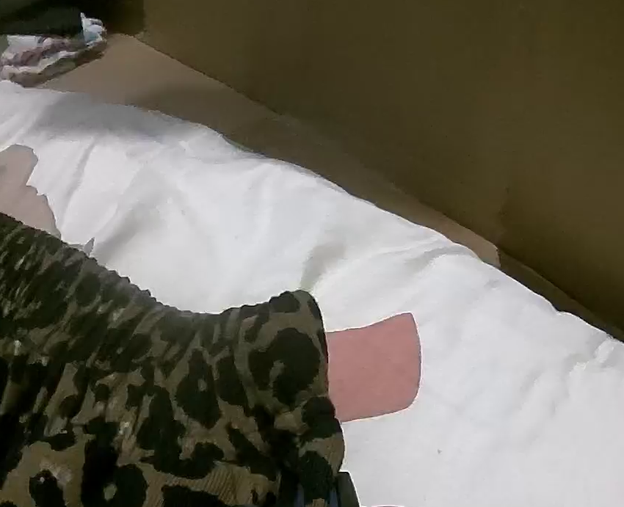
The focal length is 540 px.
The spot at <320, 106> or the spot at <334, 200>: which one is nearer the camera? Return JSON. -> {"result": "spot at <334, 200>"}
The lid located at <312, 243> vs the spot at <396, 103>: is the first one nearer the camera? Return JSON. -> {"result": null}
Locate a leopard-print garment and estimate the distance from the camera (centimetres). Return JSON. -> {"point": [31, 387], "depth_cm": 17.9}
